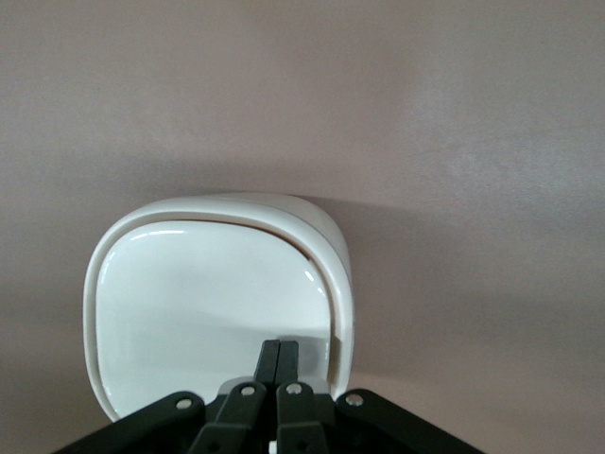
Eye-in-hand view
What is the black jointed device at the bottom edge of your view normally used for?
It is a gripper, used for grasping and holding objects.
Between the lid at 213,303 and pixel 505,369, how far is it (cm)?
24.8 cm
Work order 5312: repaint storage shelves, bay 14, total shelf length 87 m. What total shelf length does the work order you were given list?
The work order lists a total shelf length of 87 m.
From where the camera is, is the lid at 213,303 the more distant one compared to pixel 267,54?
no
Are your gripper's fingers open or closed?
Closed
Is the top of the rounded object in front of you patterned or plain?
Plain and glossy
